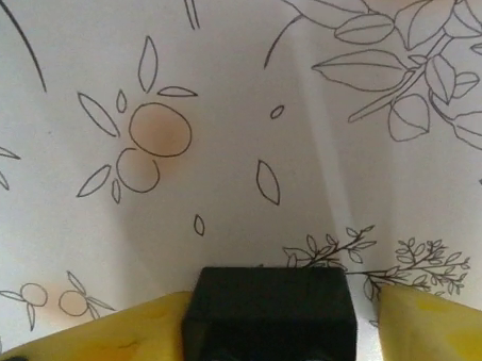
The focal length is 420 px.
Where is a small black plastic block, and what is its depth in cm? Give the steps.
Position in the image: (267, 321)
Opposite edges: (183, 339), (355, 339)
Size in pixels = 355 - 183 = 172 px
True size: about 3.2 cm
Depth = focal length * true size / size in pixels = 420 * 3.2 / 172 = 7.8 cm
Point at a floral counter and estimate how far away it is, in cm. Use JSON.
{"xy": [259, 60], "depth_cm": 8.0}
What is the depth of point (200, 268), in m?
0.092
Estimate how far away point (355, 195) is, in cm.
8.7
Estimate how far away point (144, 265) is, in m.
0.092
